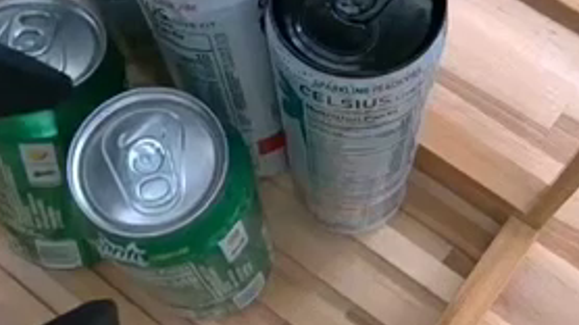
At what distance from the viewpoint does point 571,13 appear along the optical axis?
193 mm

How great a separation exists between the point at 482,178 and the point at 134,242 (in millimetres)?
179

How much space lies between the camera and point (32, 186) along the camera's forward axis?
26.3cm

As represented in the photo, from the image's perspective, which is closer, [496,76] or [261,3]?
[261,3]

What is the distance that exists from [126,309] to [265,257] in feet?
0.285

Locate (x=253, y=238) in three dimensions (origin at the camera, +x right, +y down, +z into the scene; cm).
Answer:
(-1.4, 2.9, 25.8)

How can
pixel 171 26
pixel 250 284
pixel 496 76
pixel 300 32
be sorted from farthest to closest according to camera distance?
pixel 496 76 > pixel 250 284 > pixel 171 26 > pixel 300 32

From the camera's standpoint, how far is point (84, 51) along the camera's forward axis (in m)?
0.249

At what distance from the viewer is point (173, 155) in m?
0.226

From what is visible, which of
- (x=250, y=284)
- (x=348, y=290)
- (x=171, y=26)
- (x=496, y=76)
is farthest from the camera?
(x=496, y=76)

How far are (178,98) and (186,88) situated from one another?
0.039 m

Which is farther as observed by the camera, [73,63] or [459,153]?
[459,153]

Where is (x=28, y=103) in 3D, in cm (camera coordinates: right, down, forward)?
(-8.1, -1.8, 21.5)

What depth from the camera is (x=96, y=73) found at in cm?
24.6

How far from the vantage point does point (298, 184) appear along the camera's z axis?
1.029 ft

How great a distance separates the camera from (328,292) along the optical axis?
1.084 feet

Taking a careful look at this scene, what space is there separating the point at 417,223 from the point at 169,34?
0.546 ft

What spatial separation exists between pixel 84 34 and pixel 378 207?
0.145 m

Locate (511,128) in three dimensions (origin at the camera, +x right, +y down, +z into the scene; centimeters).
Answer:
(11.9, -1.8, 35.8)

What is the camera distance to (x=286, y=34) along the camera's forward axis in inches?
8.22

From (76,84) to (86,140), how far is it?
0.025 meters

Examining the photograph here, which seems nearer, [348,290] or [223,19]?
[223,19]

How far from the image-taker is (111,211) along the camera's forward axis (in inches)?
8.65
